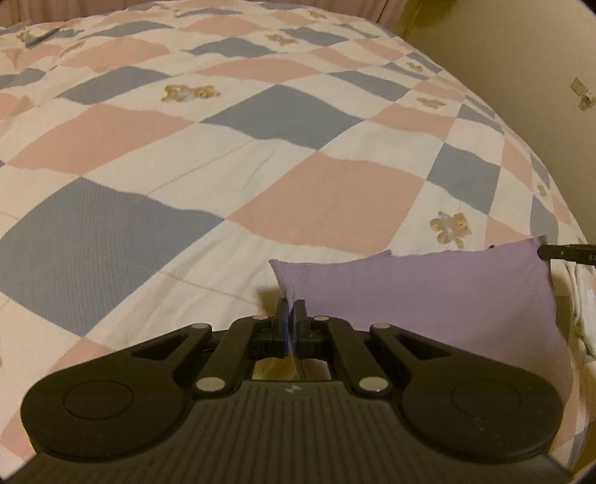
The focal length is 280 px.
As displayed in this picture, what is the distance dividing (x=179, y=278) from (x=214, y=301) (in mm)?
29

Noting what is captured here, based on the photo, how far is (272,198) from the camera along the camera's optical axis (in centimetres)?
24.6

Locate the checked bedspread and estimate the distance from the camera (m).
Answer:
[186,156], 0.240 m

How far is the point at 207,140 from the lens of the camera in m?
0.261

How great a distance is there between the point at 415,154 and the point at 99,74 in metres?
0.482

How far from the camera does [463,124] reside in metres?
0.433

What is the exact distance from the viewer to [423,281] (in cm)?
21.0

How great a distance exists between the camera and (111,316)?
14.4cm

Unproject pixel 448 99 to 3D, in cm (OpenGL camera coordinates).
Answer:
(37.4, 33.1, -52.4)

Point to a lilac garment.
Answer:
(428, 294)

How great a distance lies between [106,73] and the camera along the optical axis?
0.957 ft

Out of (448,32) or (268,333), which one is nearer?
(268,333)

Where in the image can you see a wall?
(522,56)

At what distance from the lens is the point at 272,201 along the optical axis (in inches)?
9.61

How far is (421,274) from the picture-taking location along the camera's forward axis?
0.212m

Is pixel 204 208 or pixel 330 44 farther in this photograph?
pixel 330 44

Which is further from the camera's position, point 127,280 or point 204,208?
point 204,208

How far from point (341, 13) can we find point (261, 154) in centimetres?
173.1

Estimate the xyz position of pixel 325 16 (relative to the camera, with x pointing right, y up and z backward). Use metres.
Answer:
(0.115, 0.766, -0.727)

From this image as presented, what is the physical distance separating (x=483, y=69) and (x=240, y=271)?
2063mm
